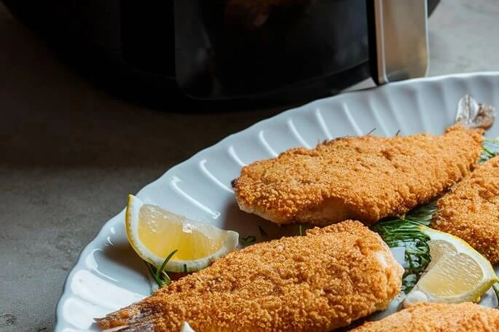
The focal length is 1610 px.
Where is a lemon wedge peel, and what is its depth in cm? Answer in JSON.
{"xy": [173, 236], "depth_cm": 93.7}
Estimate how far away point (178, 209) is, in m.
0.972
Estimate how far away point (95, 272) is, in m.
0.914
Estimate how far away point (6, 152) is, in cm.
108.2
